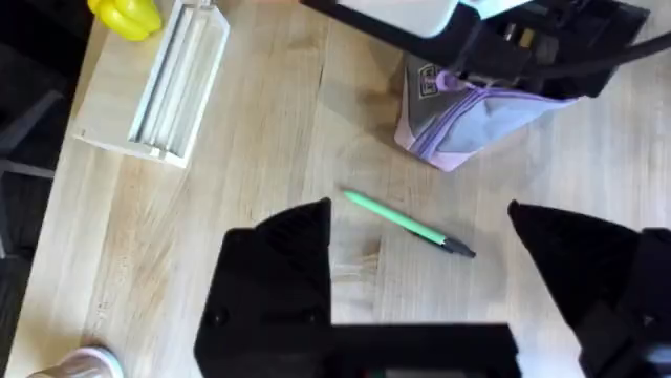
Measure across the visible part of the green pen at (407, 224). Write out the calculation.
Real size ~ 14.3 cm
Opposite edges: (345, 195), (474, 256)
Size in the image = sqrt((474 - 345)**2 + (256 - 195)**2) = 143 px
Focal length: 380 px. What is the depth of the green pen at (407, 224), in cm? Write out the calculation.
Distance = focal length * real size / size in the image = 380 * 14.3 / 143 = 38.0 cm
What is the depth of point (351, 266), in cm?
39.8
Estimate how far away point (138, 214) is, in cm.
44.5
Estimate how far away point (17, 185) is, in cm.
133.6
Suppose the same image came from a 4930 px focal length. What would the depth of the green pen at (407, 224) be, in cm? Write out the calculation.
Distance = focal length * real size / size in the image = 4930 * 14.3 / 143 = 493.0 cm
